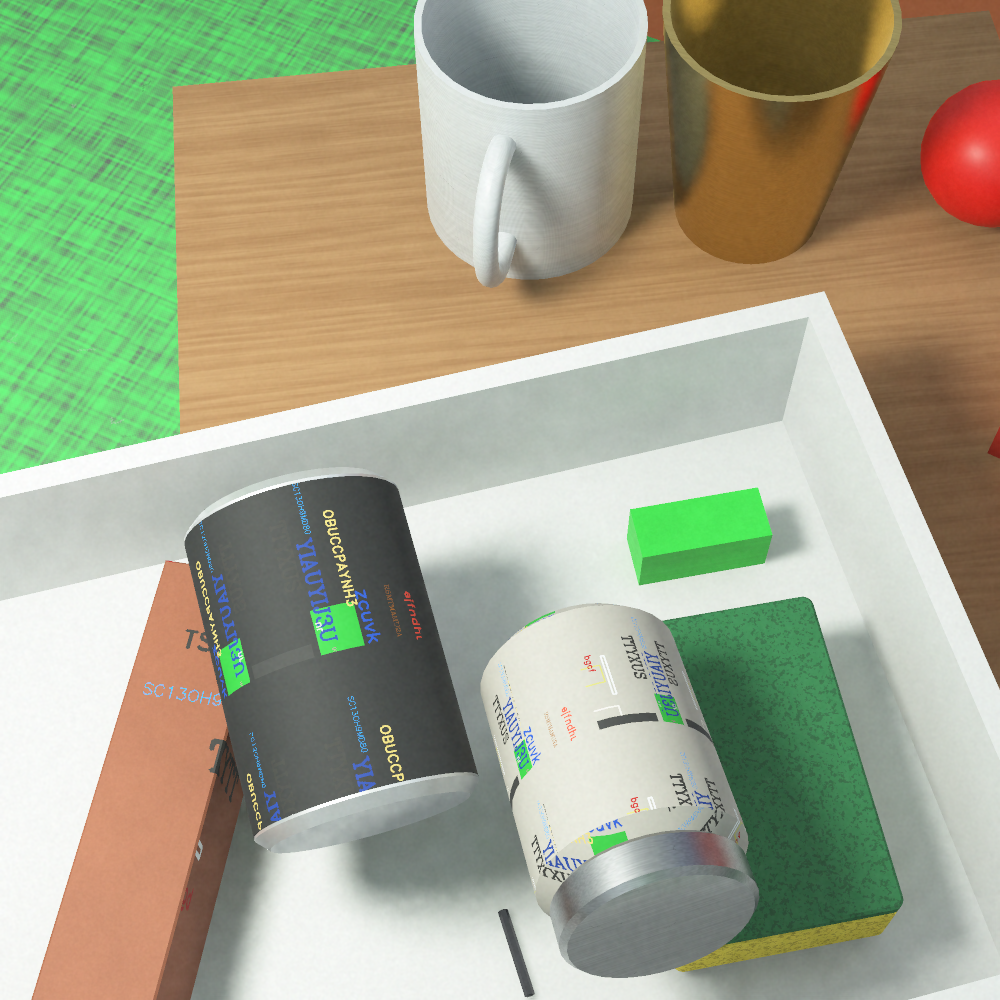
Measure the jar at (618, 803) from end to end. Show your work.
Real span ≈ 11.5 cm
Edge pixels: (547, 614), (679, 966)
Span in pixels = √((679 − 547)² + (966 − 614)²) = 376 px
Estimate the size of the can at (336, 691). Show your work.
Real span ≈ 12.2 cm
Edge pixels: (283, 475), (372, 834)
Span in pixels = √((372 − 283)² + (834 − 475)²) = 370 px
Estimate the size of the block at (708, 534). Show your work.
Real span ≈ 5.3 cm
Edge pixels: (629, 548), (768, 524)
Span in pixels = √((768 − 629)² + (548 − 524)²) = 141 px
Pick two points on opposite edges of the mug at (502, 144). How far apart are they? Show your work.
Real span ≈ 8.8 cm
Edge pixels: (423, 144), (637, 144)
Span in pixels = 637 − 423 = 214 px
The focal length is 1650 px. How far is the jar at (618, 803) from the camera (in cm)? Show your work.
Distance = focal length × real span / span in pixels = 1650 × 11.5 / 376 = 50.5 cm
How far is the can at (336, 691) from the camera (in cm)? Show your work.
Distance = focal length × real span / span in pixels = 1650 × 12.2 / 370 = 54.4 cm
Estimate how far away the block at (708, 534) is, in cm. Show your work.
Distance = focal length × real span / span in pixels = 1650 × 5.3 / 141 = 62.0 cm
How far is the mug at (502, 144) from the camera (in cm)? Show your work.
Distance = focal length × real span / span in pixels = 1650 × 8.8 / 214 = 67.9 cm
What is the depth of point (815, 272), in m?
0.71
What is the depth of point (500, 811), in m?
0.59
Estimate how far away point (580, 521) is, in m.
0.65
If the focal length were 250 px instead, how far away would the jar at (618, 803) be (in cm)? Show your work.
Distance = focal length × real span / span in pixels = 250 × 11.5 / 376 = 7.6 cm
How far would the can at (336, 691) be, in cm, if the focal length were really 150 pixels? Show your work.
Distance = focal length × real span / span in pixels = 150 × 12.2 / 370 = 4.9 cm
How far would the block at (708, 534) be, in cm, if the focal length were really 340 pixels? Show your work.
Distance = focal length × real span / span in pixels = 340 × 5.3 / 141 = 12.8 cm
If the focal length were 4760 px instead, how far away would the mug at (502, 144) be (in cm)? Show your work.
Distance = focal length × real span / span in pixels = 4760 × 8.8 / 214 = 195.7 cm
